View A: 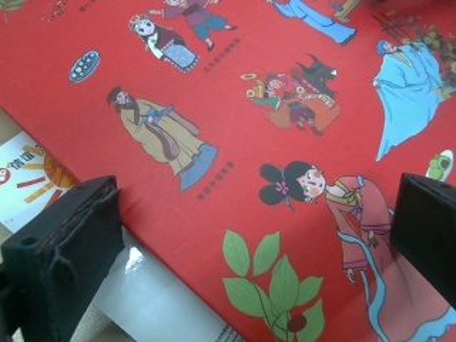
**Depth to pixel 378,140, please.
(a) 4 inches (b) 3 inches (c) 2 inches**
a

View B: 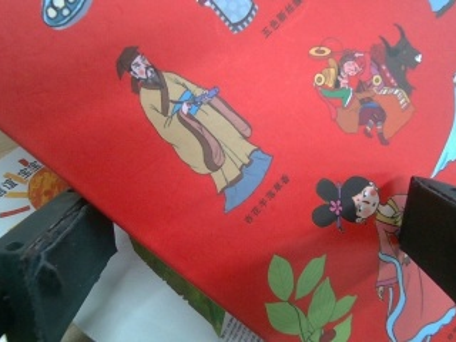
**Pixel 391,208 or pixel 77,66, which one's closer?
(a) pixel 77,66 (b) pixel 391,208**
a

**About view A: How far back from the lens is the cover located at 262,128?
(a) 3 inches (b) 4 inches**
b

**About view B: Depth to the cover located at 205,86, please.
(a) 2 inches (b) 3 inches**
b

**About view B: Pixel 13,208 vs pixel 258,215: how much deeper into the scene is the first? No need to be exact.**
1 inch

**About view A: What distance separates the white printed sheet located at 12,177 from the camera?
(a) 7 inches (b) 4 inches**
b

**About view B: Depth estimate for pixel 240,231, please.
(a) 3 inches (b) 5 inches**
a

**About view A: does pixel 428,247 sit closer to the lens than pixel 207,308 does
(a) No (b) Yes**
b

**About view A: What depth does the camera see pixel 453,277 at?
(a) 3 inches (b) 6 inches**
a

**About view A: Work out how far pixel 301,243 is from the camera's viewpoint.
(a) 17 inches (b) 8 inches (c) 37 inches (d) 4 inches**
d

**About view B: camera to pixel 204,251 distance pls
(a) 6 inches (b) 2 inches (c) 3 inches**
c

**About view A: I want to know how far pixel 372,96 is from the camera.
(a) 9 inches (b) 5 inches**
b

